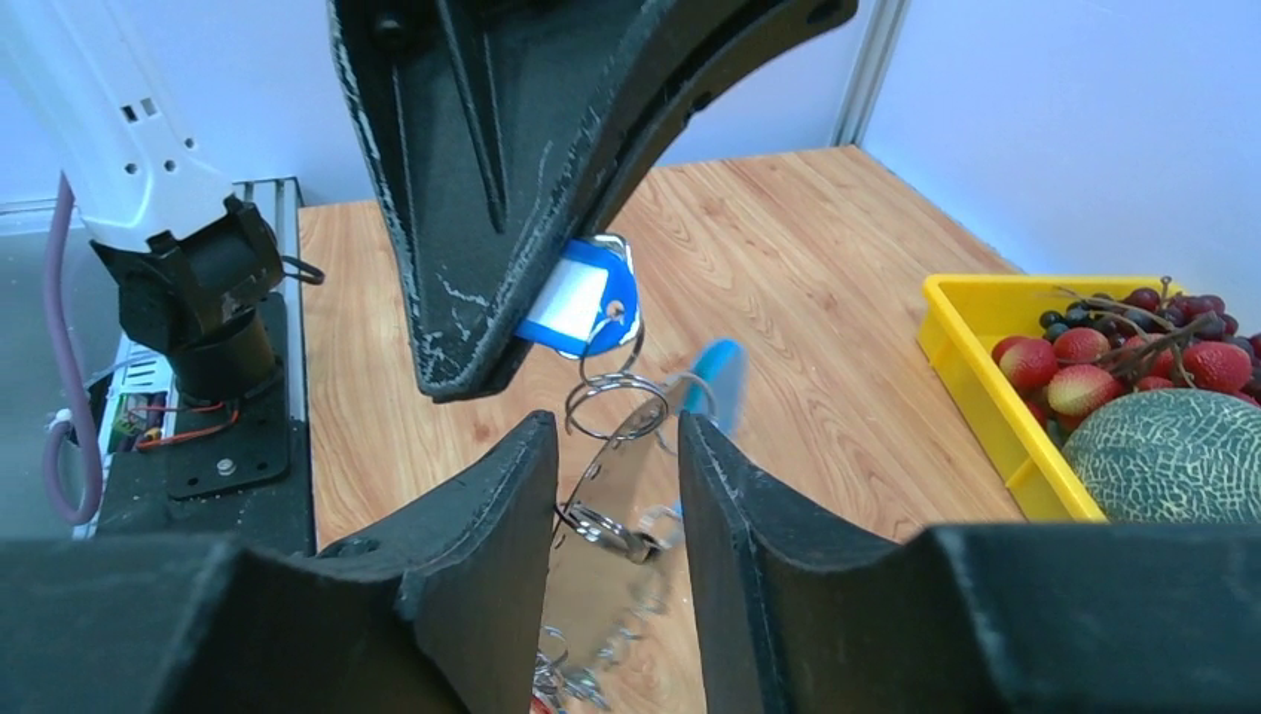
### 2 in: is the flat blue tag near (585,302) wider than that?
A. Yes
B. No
B.

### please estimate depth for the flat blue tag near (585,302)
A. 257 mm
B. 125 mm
B.

